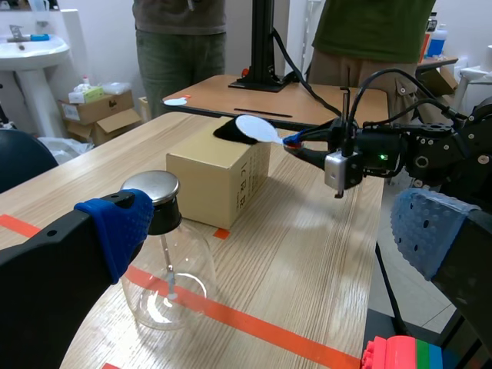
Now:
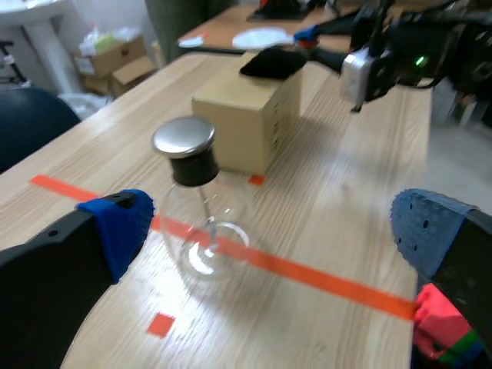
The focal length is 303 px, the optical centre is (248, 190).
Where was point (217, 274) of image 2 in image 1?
[172, 325]
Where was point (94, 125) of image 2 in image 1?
[71, 170]
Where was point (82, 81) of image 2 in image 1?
[66, 126]
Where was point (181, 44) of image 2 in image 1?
[165, 102]
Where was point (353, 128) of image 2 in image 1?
[315, 190]
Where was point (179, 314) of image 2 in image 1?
[128, 364]
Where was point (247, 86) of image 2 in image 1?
[218, 147]
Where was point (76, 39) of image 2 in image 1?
[66, 88]
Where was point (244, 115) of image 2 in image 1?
[213, 173]
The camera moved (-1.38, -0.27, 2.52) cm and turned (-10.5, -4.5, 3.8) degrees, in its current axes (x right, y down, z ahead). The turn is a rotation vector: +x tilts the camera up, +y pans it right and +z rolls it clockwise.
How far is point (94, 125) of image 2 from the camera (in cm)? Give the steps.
Same point in image 1: (71, 170)
Lens distortion: small
Corrected for the turn = (71, 170) rotated by (10.5, 4.5, -3.8) degrees = (95, 126)
Shift in x = 95 − 94 = 1 px, too small to triangulate
Estimated depth ≈ 55.2 cm
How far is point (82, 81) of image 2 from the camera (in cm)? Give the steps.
Same point in image 1: (66, 126)
Lens distortion: small
Corrected for the turn = (66, 126) rotated by (10.5, 4.5, -3.8) degrees = (83, 81)
Shift in x = 83 − 82 = 1 px, too small to triangulate
Estimated depth ≈ 217.9 cm
